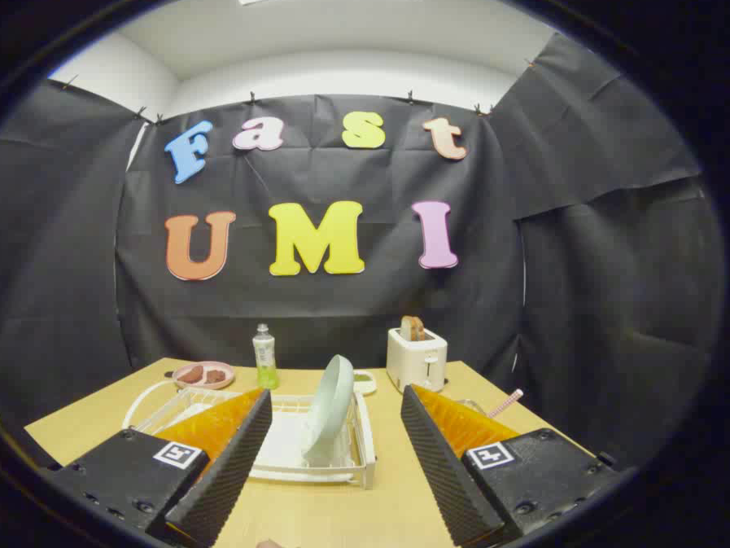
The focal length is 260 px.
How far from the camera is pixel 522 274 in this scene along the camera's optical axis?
1.027 m

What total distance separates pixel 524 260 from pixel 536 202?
0.305m

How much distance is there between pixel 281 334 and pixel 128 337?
2.369 ft

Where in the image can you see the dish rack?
[360,466]

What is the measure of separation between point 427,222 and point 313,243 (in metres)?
0.452

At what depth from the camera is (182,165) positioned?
2.843 feet

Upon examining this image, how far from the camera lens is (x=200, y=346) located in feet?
2.766

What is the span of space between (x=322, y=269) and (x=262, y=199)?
398 millimetres

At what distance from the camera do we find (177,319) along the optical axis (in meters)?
0.829

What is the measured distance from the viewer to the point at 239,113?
924mm

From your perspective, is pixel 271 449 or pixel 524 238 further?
pixel 524 238

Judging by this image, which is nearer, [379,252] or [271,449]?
[271,449]

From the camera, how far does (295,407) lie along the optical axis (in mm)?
497

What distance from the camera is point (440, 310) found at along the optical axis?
0.996m

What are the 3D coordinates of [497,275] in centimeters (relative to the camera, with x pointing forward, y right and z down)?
(102.3, 57.0, 0.0)

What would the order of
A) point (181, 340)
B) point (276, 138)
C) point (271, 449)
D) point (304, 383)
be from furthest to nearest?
point (276, 138), point (181, 340), point (304, 383), point (271, 449)

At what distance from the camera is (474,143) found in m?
1.047

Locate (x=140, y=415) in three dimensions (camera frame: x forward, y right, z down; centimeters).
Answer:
(33.4, -50.8, 36.8)
